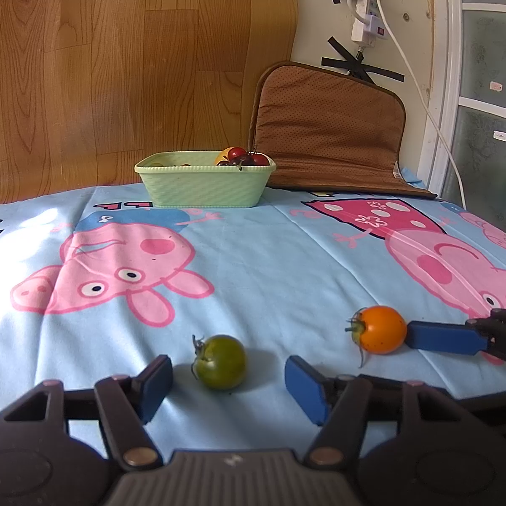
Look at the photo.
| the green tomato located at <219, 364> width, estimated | 2.5 cm. |
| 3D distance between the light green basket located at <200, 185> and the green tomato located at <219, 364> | 25.8 cm. |
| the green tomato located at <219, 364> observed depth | 14.5 cm. |
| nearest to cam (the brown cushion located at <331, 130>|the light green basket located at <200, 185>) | The light green basket. |
